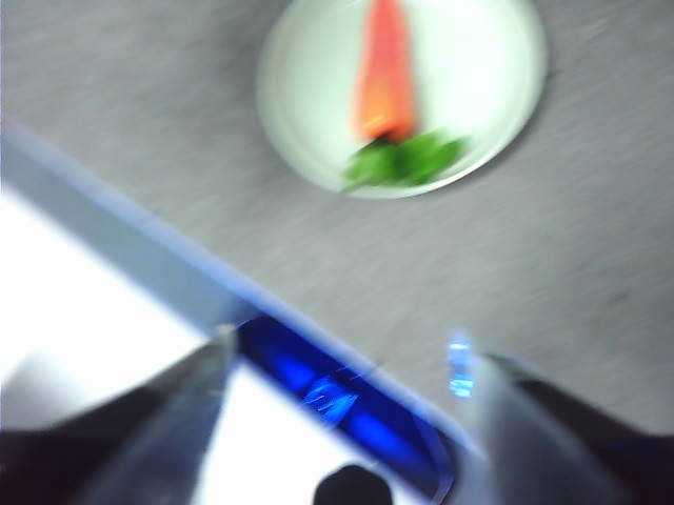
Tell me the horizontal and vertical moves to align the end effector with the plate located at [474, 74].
9.6cm to the right / 6.7cm up

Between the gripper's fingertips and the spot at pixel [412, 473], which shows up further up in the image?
the gripper's fingertips

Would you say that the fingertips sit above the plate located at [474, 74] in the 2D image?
no

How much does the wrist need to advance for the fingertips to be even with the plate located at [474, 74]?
~25.9cm

